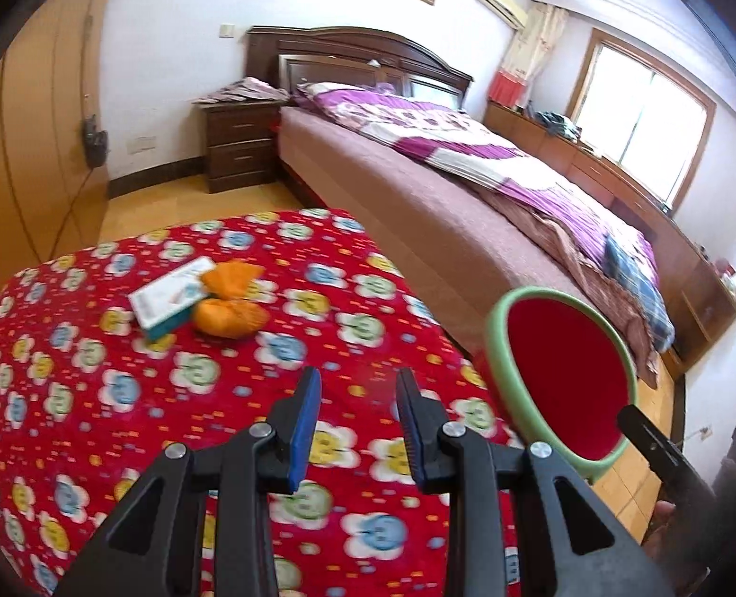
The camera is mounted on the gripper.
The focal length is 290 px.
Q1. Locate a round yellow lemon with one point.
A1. I can't answer that: there isn't a round yellow lemon in the photo.

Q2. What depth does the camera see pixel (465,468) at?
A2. 6.2 cm

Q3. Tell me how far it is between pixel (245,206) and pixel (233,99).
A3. 60.7 cm

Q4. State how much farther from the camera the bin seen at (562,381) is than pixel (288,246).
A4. 4.9 cm

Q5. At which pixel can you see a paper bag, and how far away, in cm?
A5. I can't spot any paper bag.

